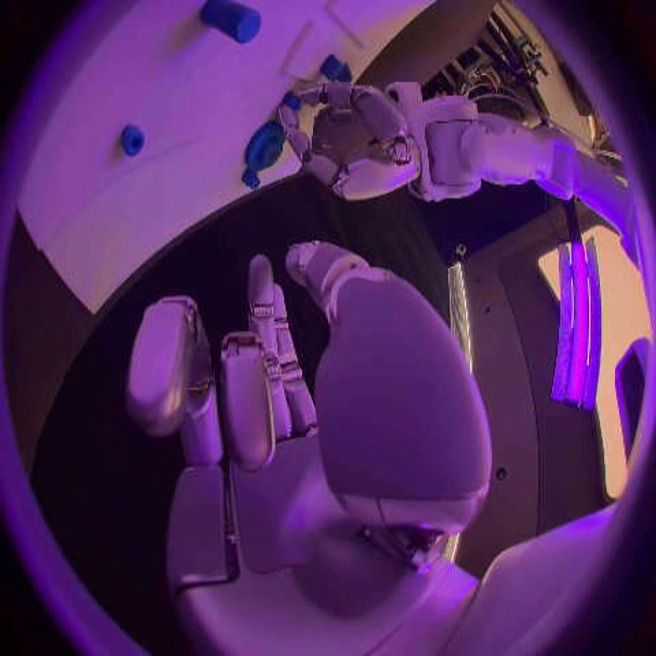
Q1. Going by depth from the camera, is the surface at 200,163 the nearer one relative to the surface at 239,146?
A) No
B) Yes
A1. B

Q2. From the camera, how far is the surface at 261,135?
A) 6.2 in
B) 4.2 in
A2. A

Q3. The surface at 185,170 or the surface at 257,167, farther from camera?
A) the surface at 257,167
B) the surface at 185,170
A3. A

